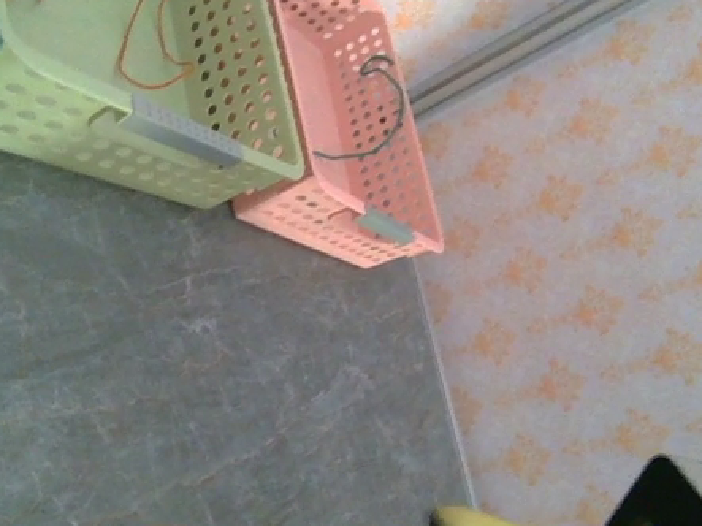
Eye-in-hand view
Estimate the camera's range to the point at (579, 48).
about 31.0 inches
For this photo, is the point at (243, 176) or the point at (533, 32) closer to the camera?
the point at (243, 176)
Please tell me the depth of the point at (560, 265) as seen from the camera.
about 29.6 inches
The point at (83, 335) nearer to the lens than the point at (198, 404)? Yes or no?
yes
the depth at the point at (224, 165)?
about 14.0 inches
